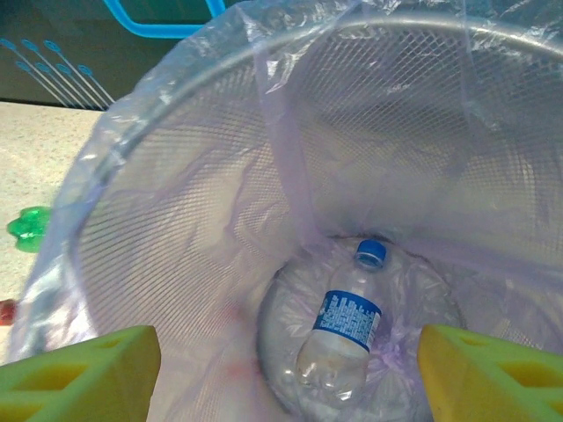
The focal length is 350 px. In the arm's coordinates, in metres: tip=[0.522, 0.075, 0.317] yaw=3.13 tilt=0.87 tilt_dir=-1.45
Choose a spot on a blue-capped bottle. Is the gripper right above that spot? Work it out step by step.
Blue-capped bottle: pixel (331, 367)
Where the gripper would land: (330, 354)
Error right in the picture ≈ 0.000 m
Error up in the picture ≈ -0.011 m
Picture right, in the arm's axes = (cos(yaw), sin(yaw)) = (cos(3.13), sin(3.13)) = (-1.000, 0.012)
Picture up, in the arm's axes = (-sin(yaw), cos(yaw)) = (-0.012, -1.000)
Move = error right × picture right + error up × picture up = 0.000 × (-1.000, 0.012) + (-0.011) × (-0.012, -1.000) = (0.000, 0.011) m
Goal = tip + move = (0.522, 0.075) + (0.000, 0.011) = (0.522, 0.086) m
Distance to move = √(0.000² + 0.011²) = 0.011 m
Lined up (within 0.02 m)? 0.011 < 0.02, so yes
